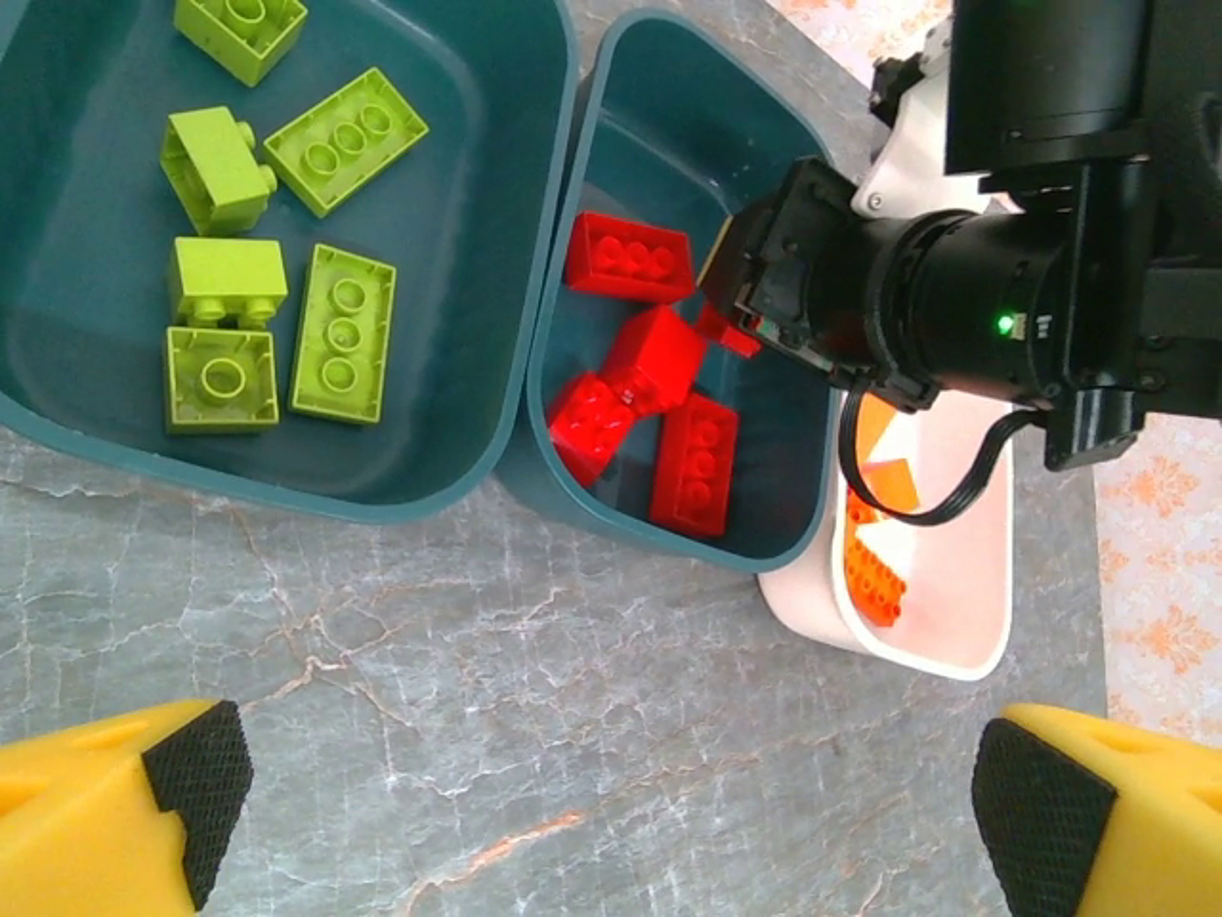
Which direction, right or left, gets the lime brick at (350, 297) over to the dark teal tray at (96, 71)? Answer: Left
Toward the red lego at (694, 472): must the dark teal tray at (96, 71) shift left or right in the frame? Answer: Right
Is the lime brick at (350, 297) thinner than 2.2 inches in width? (yes/no) Answer: Yes
Vertical direction only, in the image: which way is the red lego at (694, 472) from the lime brick at (350, 297), up or down? Answer: Down
